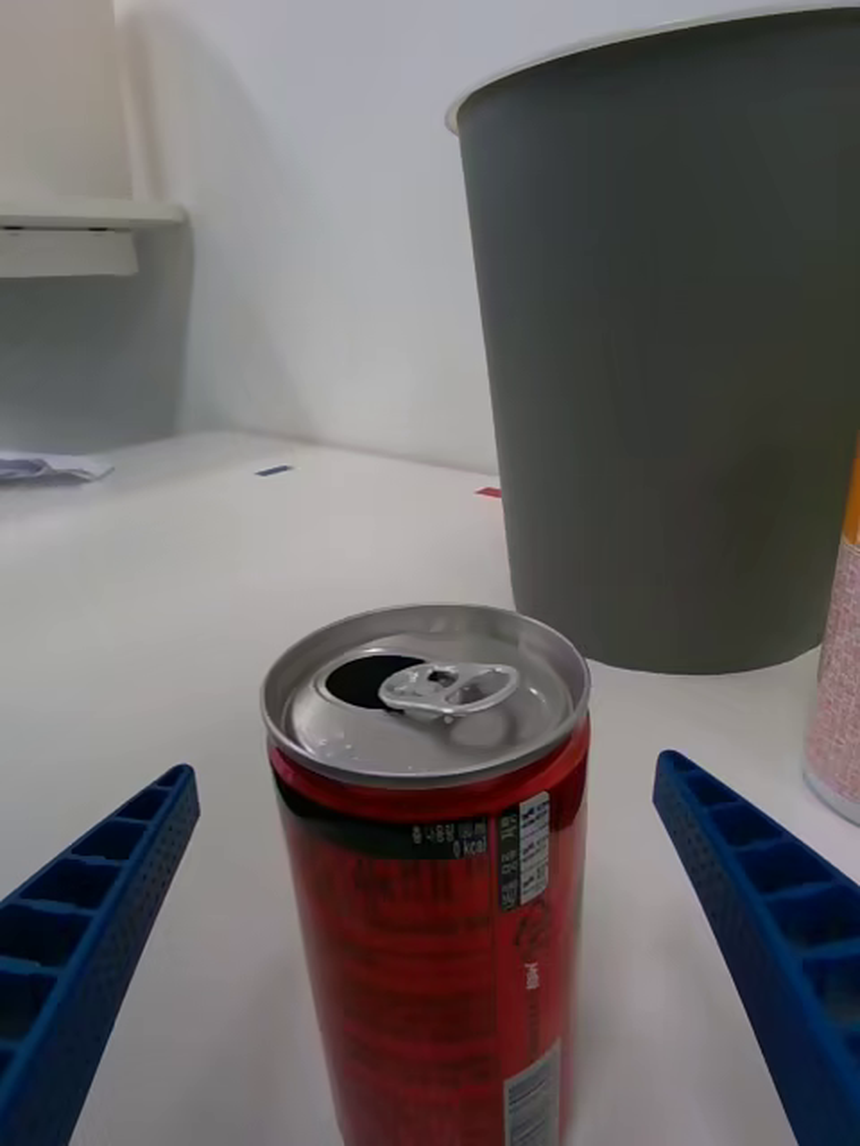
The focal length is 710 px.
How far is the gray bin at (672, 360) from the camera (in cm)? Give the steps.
Real span ≈ 22.7 cm
Opposite edges: (652, 27), (652, 672)
Apparent span = 672 - 27 = 645 px
Distance = focal length * real span / apparent span = 710 * 22.7 / 645 = 25.0 cm
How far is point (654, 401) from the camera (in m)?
0.253
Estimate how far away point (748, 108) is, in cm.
20.5
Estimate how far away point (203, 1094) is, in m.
0.154
